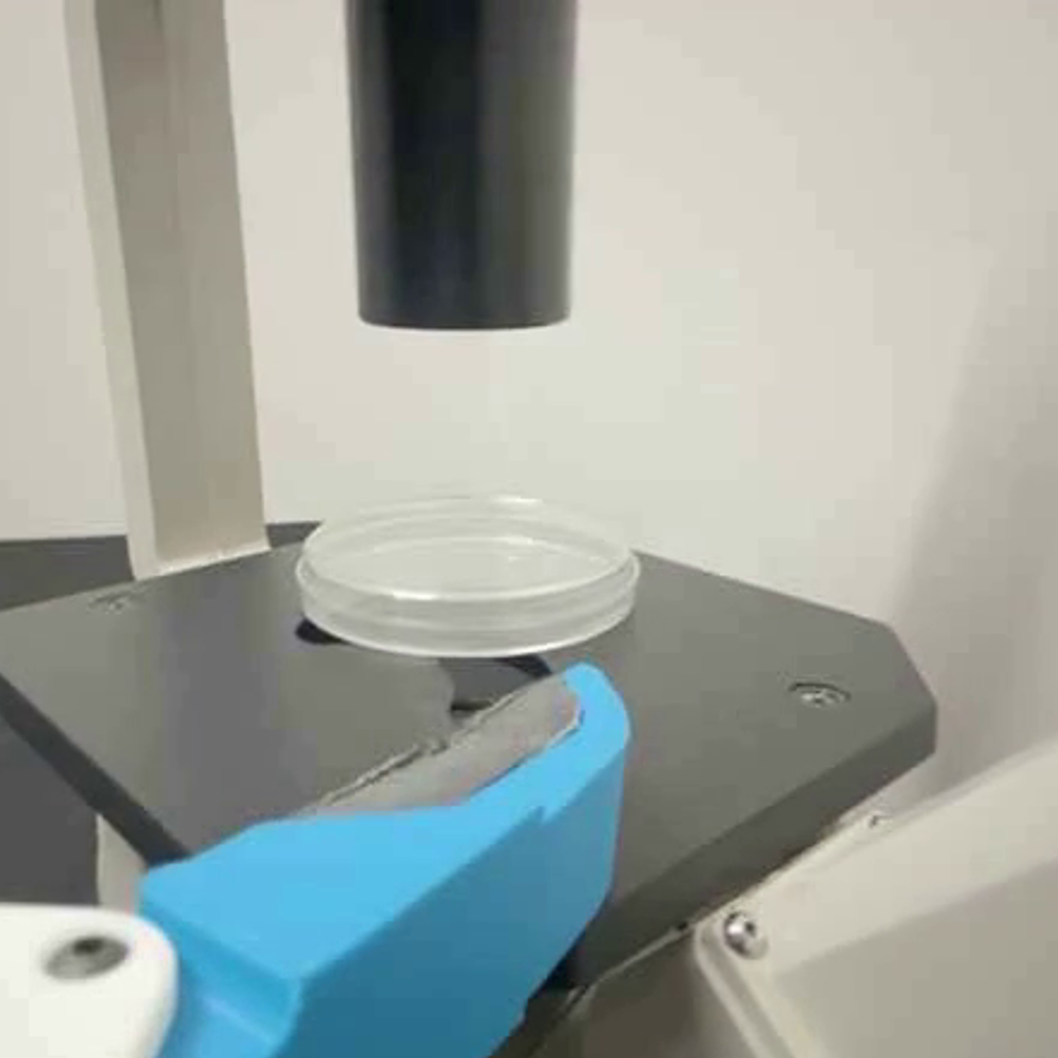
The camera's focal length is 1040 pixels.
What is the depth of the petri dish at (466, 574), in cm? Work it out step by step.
Physical span ≈ 8.1 cm
Edge pixels: (298, 576), (636, 576)
Span in the image = 636 - 298 = 338 px
Distance = focal length × physical span / span in the image = 1040 × 8.1 / 338 = 24.9 cm
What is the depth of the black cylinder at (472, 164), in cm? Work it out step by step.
Physical span ≈ 4.4 cm
Edge pixels: (353, 164), (569, 164)
Span in the image = 569 - 353 = 216 px
Distance = focal length × physical span / span in the image = 1040 × 4.4 / 216 = 21.2 cm
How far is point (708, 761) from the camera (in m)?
0.186
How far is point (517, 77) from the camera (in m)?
0.199
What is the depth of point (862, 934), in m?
0.149
